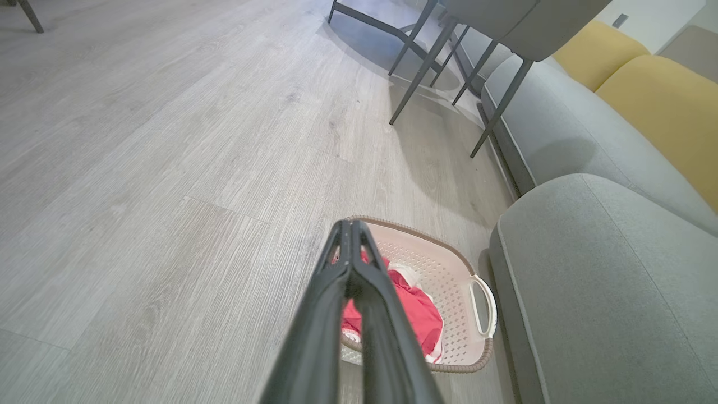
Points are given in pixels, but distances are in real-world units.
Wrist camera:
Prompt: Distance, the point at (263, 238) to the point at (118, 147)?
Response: 38.9 centimetres

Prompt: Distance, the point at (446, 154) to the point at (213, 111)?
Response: 83.8 centimetres

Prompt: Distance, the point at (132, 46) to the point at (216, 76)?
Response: 26.8 centimetres

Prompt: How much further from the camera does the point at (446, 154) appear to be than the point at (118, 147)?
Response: 50.8 centimetres

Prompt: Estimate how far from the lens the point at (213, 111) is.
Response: 77.6 centimetres

